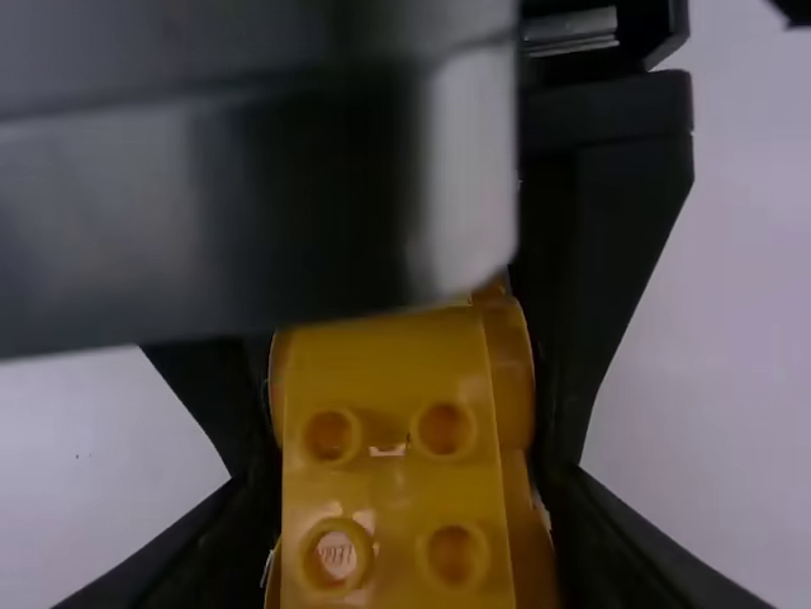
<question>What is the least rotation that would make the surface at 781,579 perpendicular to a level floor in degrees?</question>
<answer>About 90 degrees</answer>
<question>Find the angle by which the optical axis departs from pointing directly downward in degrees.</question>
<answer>About 22 degrees</answer>
